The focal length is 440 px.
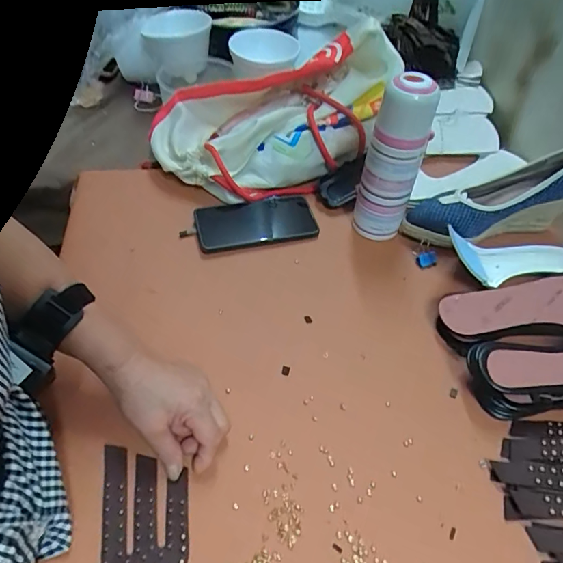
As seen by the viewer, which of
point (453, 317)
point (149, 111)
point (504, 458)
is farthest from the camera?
point (149, 111)

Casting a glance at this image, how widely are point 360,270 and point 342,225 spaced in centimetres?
8.2

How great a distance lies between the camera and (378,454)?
419mm

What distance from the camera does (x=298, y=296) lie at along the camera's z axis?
542 mm

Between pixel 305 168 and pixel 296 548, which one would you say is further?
pixel 305 168

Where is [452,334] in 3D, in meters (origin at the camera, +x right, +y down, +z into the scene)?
(0.191, 0.059, 0.492)

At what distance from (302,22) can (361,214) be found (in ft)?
2.192

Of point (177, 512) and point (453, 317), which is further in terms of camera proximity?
point (453, 317)

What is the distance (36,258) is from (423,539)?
40.9 centimetres

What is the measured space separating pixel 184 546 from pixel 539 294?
44.8 cm

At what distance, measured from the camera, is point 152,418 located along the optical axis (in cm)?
37.2

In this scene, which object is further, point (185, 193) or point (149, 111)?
point (149, 111)

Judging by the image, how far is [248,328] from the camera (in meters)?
0.507

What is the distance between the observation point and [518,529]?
0.382 meters

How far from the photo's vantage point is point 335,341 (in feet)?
1.612

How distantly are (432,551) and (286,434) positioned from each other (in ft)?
0.512

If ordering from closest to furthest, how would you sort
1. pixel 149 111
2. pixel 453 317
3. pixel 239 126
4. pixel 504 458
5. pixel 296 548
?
pixel 296 548
pixel 504 458
pixel 453 317
pixel 239 126
pixel 149 111

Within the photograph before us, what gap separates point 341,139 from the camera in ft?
2.050

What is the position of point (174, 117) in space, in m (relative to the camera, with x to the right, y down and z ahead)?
(-0.157, -0.240, 0.648)

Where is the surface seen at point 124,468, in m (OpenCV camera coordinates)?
(-0.141, 0.167, 0.395)

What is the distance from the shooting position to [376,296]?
0.530m

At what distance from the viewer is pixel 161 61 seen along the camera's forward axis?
0.832 m

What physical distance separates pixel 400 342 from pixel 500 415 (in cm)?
11.9
